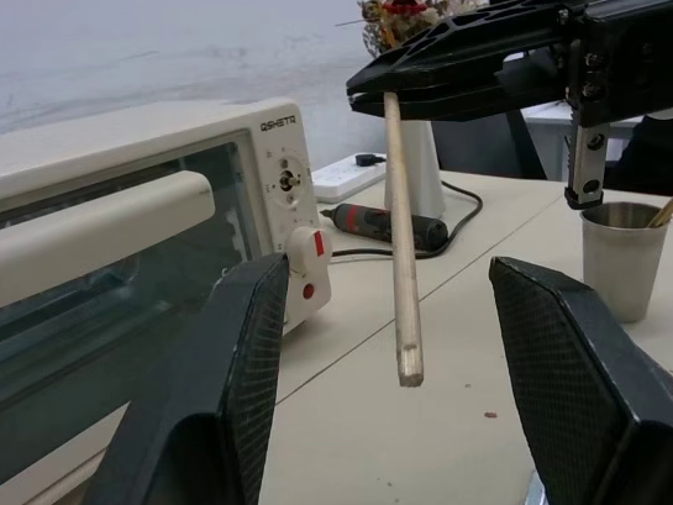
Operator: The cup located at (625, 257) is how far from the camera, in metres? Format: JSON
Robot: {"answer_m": 0.348}
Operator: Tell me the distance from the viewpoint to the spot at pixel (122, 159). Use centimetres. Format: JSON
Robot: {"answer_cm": 24.6}
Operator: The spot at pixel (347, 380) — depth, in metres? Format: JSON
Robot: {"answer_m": 0.364}
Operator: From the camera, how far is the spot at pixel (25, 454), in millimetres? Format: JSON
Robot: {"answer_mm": 244}
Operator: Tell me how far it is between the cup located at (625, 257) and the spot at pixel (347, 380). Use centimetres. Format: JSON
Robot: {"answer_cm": 22.6}
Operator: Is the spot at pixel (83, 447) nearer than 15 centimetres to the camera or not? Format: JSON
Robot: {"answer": false}
